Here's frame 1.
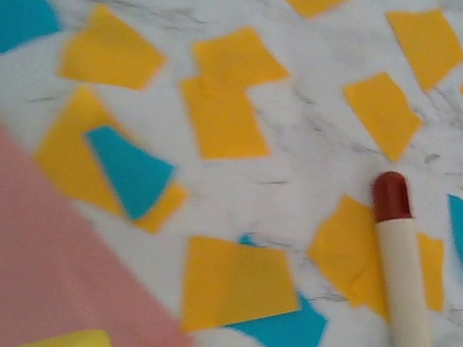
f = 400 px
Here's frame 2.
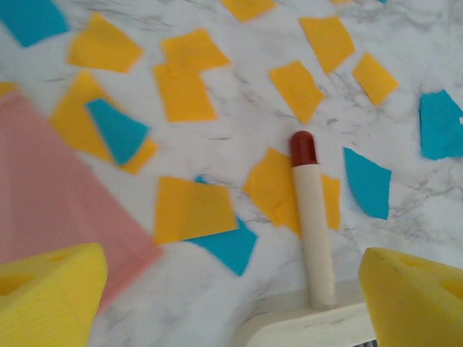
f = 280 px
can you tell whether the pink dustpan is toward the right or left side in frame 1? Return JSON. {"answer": "left"}
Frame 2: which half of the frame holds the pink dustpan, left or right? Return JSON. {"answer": "left"}
